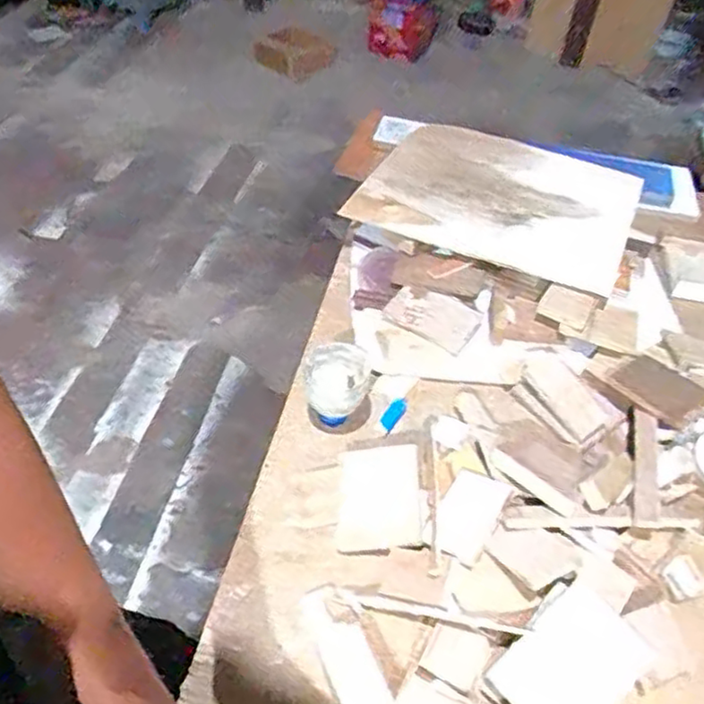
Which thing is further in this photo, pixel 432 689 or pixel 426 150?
pixel 426 150

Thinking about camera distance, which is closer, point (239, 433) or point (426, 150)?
point (426, 150)

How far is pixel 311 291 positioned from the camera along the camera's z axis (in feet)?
6.19

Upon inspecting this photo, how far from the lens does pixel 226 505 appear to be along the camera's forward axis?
1.48 metres

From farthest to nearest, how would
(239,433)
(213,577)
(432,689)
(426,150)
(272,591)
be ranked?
(239,433), (213,577), (426,150), (272,591), (432,689)

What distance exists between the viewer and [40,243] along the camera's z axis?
6.468 ft

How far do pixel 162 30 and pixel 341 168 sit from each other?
6.023ft

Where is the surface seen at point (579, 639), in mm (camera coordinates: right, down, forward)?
(184, 234, 554)

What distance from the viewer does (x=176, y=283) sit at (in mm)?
1939

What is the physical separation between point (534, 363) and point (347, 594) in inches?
13.12

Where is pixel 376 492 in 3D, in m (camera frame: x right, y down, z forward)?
(0.024, 0.136, 0.659)

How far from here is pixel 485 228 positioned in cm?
83.2

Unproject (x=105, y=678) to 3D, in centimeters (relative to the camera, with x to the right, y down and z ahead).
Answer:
(-14.4, 19.0, 39.7)

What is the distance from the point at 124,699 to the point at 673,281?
2.592 ft

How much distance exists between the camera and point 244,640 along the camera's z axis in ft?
1.89

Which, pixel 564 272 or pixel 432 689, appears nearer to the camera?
pixel 432 689

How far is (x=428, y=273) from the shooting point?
841 mm

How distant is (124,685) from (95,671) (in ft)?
0.07

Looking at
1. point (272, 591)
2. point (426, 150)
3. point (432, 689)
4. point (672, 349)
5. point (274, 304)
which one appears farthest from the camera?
point (274, 304)

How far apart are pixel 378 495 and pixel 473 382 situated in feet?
0.61

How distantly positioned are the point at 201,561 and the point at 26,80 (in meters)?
1.75

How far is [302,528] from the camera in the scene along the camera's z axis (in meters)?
0.64

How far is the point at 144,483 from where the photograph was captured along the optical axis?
1.52 metres
